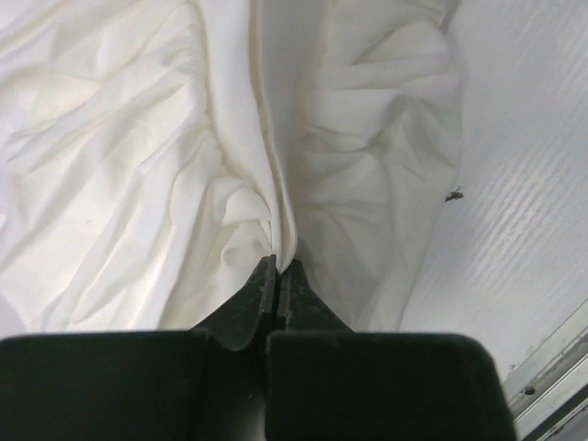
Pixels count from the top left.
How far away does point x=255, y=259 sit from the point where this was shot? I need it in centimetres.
16.4
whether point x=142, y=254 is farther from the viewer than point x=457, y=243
yes
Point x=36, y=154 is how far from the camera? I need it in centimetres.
19.6
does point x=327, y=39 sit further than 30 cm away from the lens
no
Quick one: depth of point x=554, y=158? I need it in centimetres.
14.0
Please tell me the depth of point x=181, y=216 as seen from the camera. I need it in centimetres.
17.5
